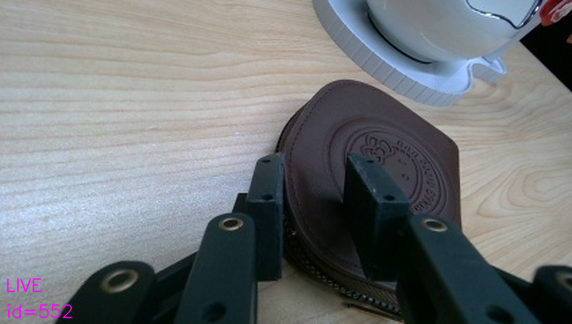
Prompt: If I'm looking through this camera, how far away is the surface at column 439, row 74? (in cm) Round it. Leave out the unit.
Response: 25

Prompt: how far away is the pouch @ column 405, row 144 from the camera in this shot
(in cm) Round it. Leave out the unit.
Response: 16

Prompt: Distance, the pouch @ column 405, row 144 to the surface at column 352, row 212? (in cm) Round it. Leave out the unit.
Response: 9

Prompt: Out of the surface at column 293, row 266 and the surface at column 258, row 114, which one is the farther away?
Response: surface at column 258, row 114

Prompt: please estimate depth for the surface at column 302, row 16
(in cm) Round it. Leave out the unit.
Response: 23

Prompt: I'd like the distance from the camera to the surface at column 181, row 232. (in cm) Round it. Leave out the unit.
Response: 10

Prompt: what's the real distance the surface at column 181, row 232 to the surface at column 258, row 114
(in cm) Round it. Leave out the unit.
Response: 7

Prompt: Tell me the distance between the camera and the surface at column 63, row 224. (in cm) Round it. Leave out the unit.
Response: 9

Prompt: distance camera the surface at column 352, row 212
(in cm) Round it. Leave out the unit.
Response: 9

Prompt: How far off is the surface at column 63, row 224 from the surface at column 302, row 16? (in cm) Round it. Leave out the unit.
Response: 21

